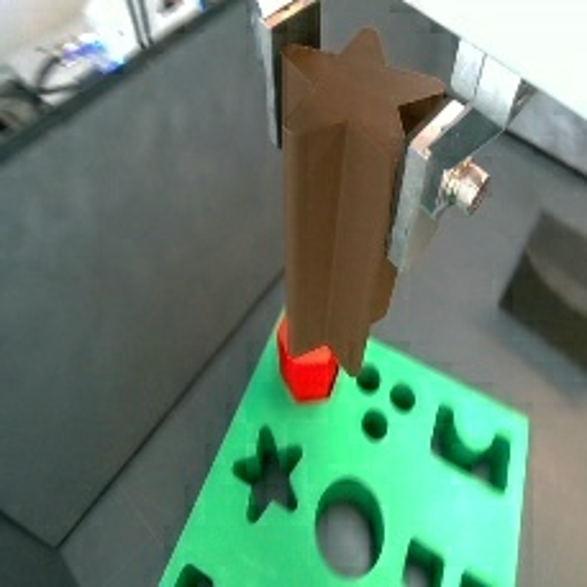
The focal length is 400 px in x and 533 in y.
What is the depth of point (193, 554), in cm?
28.9
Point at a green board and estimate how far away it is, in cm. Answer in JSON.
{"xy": [437, 467], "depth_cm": 32.1}
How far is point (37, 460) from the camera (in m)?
0.321
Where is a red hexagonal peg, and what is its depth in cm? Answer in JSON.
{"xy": [311, 375], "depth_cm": 31.6}
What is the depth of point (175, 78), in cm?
39.3
